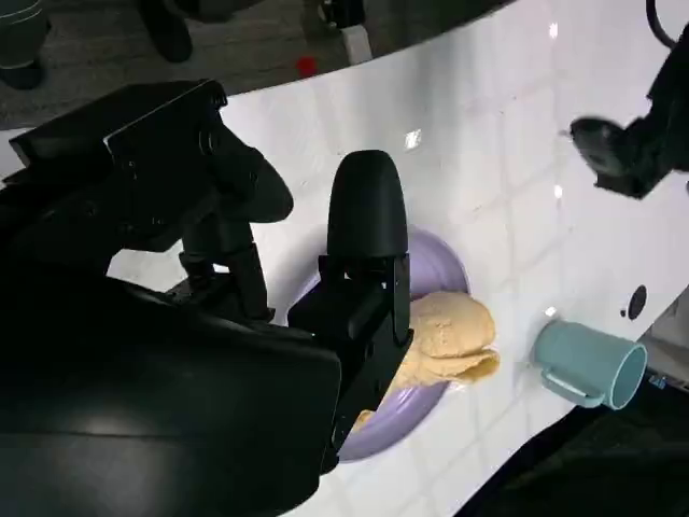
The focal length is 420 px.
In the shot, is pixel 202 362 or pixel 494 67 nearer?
pixel 202 362

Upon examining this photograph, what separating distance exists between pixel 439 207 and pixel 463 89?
11.2cm

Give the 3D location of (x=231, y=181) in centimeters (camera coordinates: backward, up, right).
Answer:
(-10.9, 1.9, -2.9)

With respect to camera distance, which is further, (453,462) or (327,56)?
(327,56)

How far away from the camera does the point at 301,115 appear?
31.2 cm

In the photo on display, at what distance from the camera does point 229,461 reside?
2.61 inches

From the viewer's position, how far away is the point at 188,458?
2.40 inches

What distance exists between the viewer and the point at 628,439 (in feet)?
2.811

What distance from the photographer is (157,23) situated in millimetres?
846

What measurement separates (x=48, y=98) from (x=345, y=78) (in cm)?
77.8

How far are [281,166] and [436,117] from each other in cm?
16.2

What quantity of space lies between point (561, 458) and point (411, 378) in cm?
67.4

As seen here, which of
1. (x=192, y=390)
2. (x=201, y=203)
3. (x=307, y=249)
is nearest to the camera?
(x=192, y=390)

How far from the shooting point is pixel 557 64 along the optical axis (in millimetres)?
454

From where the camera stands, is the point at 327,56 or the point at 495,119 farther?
the point at 327,56

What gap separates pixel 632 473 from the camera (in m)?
0.780

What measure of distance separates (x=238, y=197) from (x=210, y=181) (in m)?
0.014

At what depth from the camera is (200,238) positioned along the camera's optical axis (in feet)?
0.422

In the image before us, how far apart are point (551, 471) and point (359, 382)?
3.013ft

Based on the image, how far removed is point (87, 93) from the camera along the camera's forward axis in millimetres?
842

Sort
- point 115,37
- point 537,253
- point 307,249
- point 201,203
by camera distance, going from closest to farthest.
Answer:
point 201,203
point 307,249
point 537,253
point 115,37

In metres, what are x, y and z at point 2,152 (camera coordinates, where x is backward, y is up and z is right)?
(-0.231, 0.058, -0.190)

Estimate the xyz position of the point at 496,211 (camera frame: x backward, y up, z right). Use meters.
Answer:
(-0.461, 0.049, 0.167)
